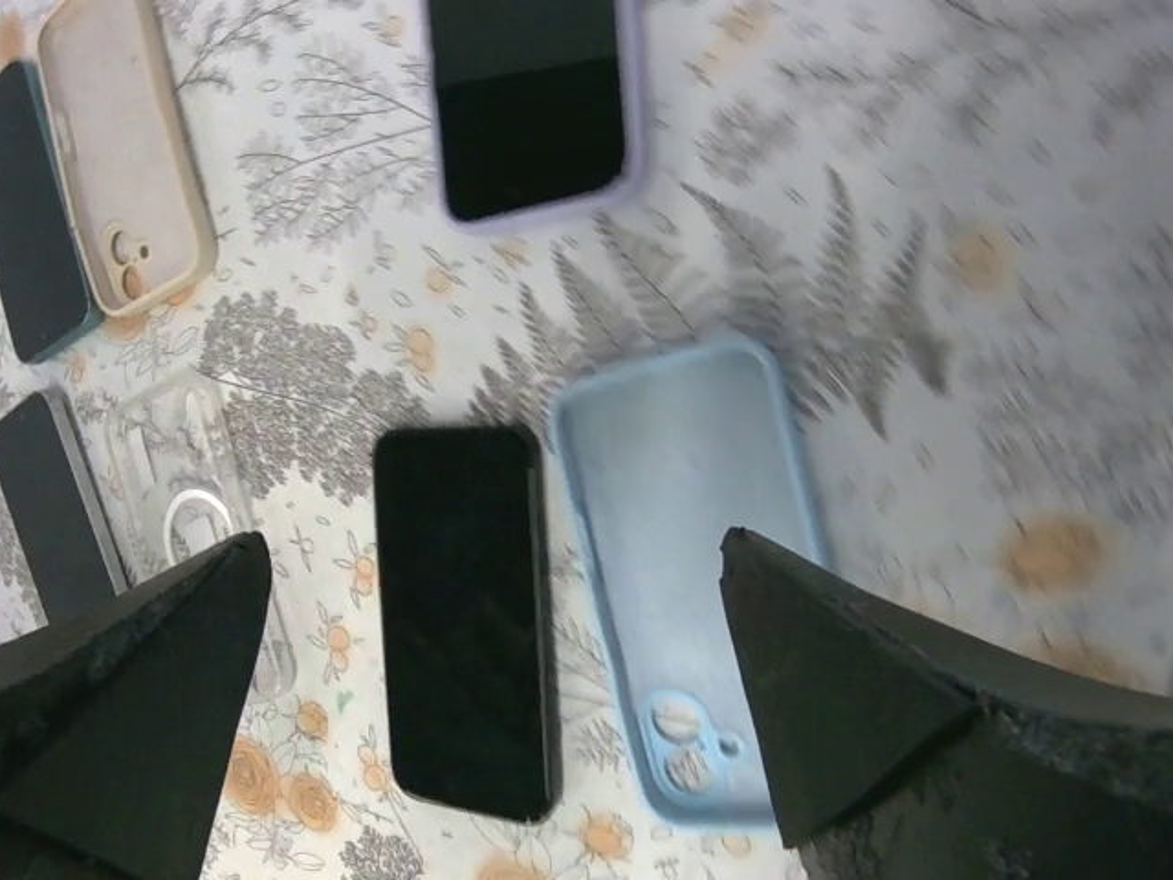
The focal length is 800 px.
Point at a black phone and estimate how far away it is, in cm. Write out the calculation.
Position in the image: (459, 475)
Edges: (453, 428), (478, 810)
Span in pixels = √((478 − 453)² + (810 − 428)²) = 383 px
Actual span ≈ 14.5 cm
Distance = focal length × actual span / span in pixels = 800 × 14.5 / 383 = 30.3 cm
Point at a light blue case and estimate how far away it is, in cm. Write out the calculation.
Position in the image: (675, 426)
Edges: (654, 357), (771, 826)
Span in pixels = √((771 − 654)² + (826 − 357)²) = 483 px
Actual span ≈ 15.5 cm
Distance = focal length × actual span / span in pixels = 800 × 15.5 / 483 = 25.7 cm
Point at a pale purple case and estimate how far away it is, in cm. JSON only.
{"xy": [589, 202], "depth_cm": 25.1}
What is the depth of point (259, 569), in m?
0.14
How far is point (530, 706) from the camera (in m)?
0.28
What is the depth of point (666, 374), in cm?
25.5
